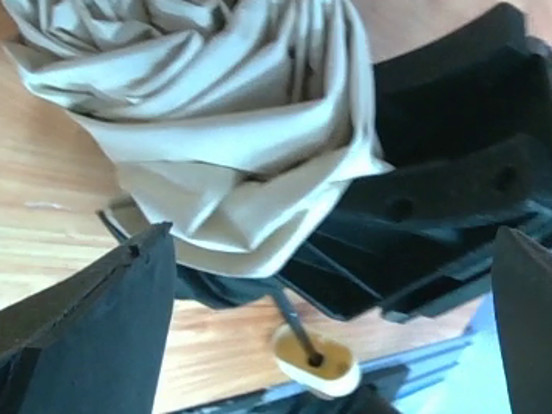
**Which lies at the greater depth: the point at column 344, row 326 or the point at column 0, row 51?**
The point at column 344, row 326 is more distant.

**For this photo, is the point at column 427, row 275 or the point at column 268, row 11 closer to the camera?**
Closer: the point at column 268, row 11

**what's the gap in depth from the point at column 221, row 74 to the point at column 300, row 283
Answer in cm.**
The point at column 300, row 283 is 6.9 cm farther back.

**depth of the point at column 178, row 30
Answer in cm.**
Roughly 16.4 cm from the viewpoint.

